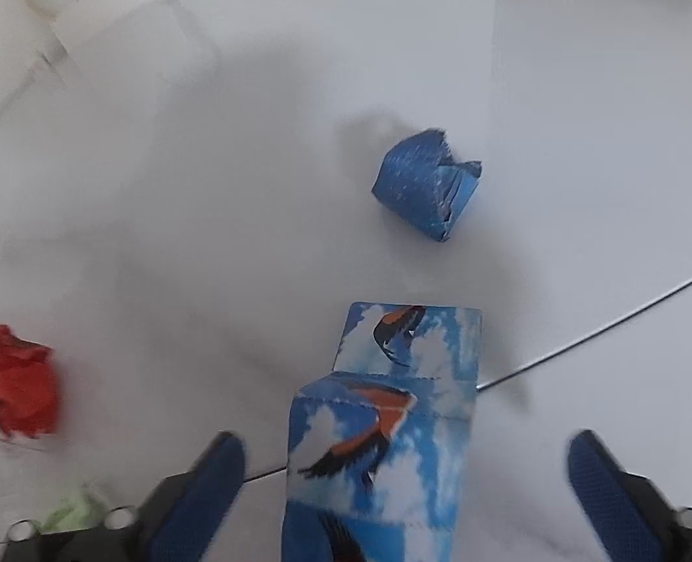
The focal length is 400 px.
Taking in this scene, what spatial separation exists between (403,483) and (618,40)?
30.9 centimetres

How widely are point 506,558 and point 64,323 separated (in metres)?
0.251

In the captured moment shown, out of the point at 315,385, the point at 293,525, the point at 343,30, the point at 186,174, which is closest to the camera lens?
the point at 293,525

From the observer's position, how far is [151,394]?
16.0cm

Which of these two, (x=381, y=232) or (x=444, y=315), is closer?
(x=444, y=315)

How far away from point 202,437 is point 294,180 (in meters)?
0.124

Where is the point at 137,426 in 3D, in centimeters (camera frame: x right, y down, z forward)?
(-9.7, 6.2, 15.6)

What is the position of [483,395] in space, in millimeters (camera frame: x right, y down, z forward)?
(47, 39, 128)

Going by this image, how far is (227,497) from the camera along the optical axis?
9.7cm

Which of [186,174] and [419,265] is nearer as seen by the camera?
[419,265]

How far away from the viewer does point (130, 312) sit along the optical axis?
18.4 cm

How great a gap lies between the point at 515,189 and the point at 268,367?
127 mm

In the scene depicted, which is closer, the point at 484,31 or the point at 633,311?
the point at 633,311

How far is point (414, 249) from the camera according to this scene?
15.9 cm

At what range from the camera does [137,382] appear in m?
0.165

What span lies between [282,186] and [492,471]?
154mm

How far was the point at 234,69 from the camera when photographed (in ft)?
0.859

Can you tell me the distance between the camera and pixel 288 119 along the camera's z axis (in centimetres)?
21.5

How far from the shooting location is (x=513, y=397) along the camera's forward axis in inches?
4.91

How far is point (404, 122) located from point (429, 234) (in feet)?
0.242

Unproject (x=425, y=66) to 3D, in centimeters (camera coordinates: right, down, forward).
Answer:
(4.2, -13.0, 21.3)

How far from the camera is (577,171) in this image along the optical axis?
0.158m

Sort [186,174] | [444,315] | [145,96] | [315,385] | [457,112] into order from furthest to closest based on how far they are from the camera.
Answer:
[145,96] → [186,174] → [457,112] → [444,315] → [315,385]
